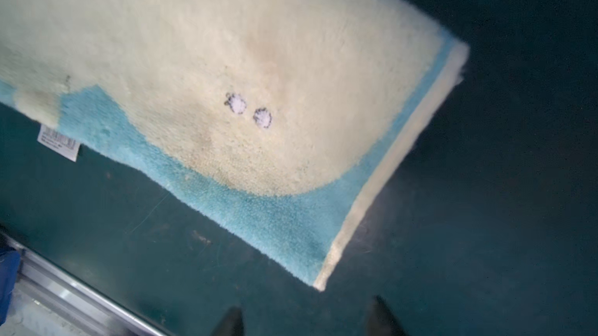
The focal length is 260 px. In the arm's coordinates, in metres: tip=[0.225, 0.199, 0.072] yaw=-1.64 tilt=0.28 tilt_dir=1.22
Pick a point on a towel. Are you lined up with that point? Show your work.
Towel: at (206, 76)
Going straight down, the gripper lands at: (318, 240)
Gap right in the image ≈ -0.056 m
Gap up in the image ≈ 0.074 m
Image right, in the arm's axes = (cos(yaw), sin(yaw)) = (cos(-1.64), sin(-1.64)) = (-0.069, -0.998)
Image up, in the arm's axes = (-sin(yaw), cos(yaw)) = (0.998, -0.069)
Move = gap right · image right + gap up · image up = -0.056 · (-0.069, -0.998) + 0.074 · (0.998, -0.069) = (0.078, 0.051) m
Goal = tip + move = (0.225, 0.199) + (0.078, 0.051) = (0.303, 0.250) m
Distance to move = √(0.078² + 0.051²) = 0.093 m
Lined up (within 0.02 m)? 0.093 ≥ 0.02, so no
